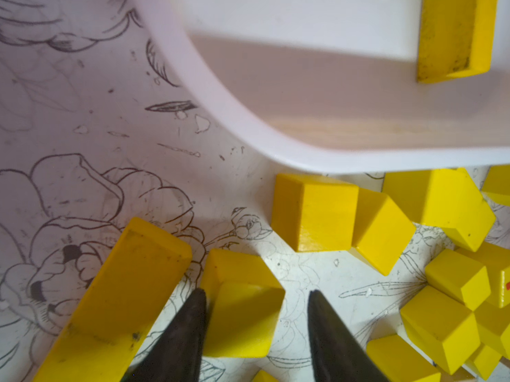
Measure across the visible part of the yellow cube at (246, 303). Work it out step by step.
Actual size: about 3.0 cm
Edge pixels: (208, 303), (282, 304)
Size in pixels = sqrt((282 - 208)^2 + (304 - 303)^2) = 74 px
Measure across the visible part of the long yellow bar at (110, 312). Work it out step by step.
Actual size: about 2.9 cm
Edge pixels: (83, 296), (147, 335)
Size in pixels = sqrt((147 - 83)^2 + (335 - 296)^2) = 75 px
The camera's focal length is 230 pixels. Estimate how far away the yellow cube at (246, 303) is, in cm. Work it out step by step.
Distance = focal length * actual size / size in pixels = 230 * 3.0 / 74 = 9.3 cm
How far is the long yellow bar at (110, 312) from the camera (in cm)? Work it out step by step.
Distance = focal length * actual size / size in pixels = 230 * 2.9 / 75 = 8.9 cm
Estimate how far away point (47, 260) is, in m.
0.10
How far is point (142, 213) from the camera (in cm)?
10.5
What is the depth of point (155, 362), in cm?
6.1
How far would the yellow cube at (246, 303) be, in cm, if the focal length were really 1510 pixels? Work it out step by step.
Distance = focal length * actual size / size in pixels = 1510 * 3.0 / 74 = 61.2 cm
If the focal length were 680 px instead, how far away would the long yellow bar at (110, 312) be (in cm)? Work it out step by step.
Distance = focal length * actual size / size in pixels = 680 * 2.9 / 75 = 26.3 cm
